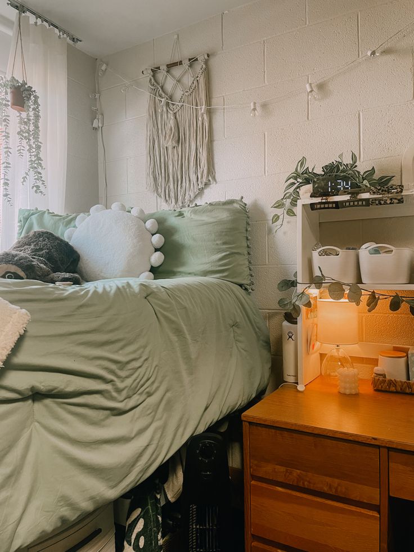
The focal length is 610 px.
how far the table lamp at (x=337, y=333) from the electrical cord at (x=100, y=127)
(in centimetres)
150.6 centimetres
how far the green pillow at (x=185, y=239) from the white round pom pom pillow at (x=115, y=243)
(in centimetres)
26.5 centimetres
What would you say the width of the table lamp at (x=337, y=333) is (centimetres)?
14.4 centimetres
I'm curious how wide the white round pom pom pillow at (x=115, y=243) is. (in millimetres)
365 millimetres
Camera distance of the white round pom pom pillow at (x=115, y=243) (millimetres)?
2221 millimetres
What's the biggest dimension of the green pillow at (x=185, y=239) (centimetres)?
87.2 centimetres
